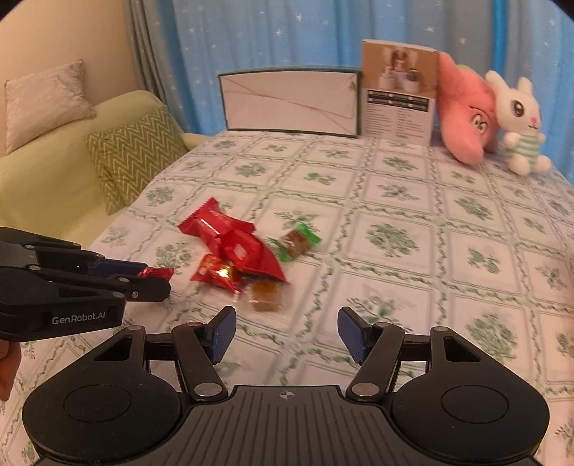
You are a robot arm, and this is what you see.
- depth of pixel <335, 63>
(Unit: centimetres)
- 67.9 centimetres.
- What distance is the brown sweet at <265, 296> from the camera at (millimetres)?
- 203 millimetres.
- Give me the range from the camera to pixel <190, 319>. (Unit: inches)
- 8.0 inches.
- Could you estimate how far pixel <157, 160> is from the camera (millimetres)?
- 991 millimetres.
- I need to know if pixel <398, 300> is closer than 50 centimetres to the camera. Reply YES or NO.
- YES.
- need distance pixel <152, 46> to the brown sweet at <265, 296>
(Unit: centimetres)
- 142.3 centimetres.
